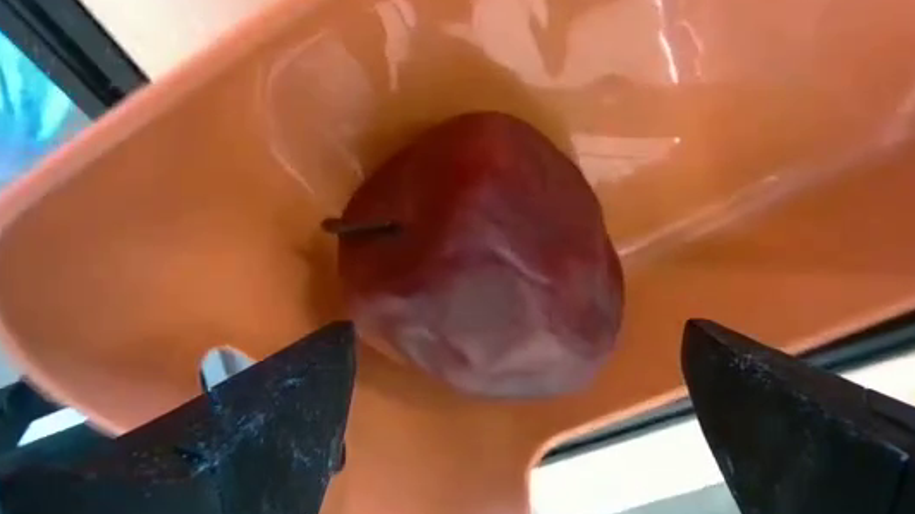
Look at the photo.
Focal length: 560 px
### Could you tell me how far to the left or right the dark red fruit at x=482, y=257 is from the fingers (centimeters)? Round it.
1 centimeter to the left

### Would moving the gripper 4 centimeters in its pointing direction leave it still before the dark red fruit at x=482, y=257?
no

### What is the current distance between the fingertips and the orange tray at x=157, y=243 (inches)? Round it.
3 inches

